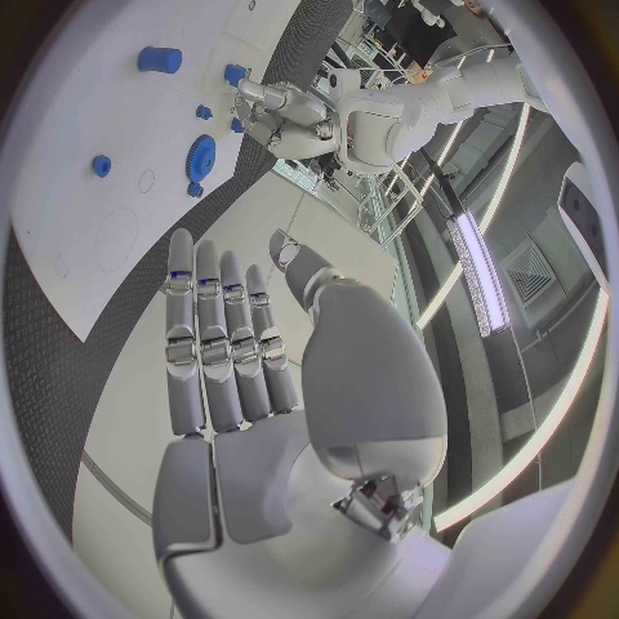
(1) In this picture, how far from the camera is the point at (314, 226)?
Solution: Maybe 1.380 m.
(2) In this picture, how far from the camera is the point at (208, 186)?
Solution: Maybe 0.293 m.
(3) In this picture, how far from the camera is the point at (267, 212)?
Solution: Maybe 1.307 m.
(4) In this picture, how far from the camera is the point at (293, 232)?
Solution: Maybe 1.347 m.
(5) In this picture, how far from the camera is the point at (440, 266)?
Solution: Maybe 2.015 m.
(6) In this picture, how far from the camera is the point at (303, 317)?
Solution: Maybe 1.348 m.
